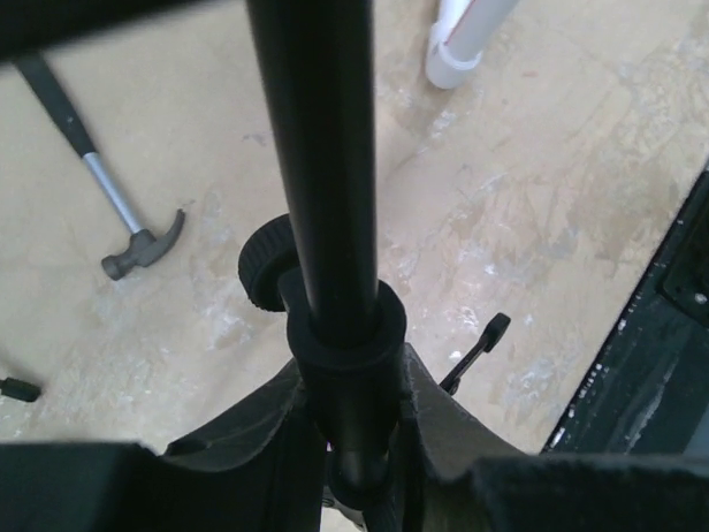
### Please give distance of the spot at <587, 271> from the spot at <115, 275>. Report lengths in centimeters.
37.3 centimetres.

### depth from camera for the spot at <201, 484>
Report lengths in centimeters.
4.4 centimetres.

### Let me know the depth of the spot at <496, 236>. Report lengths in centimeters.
40.7 centimetres.

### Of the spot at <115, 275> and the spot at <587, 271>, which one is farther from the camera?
The spot at <587, 271>.

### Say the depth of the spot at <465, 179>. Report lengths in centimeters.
40.6 centimetres.

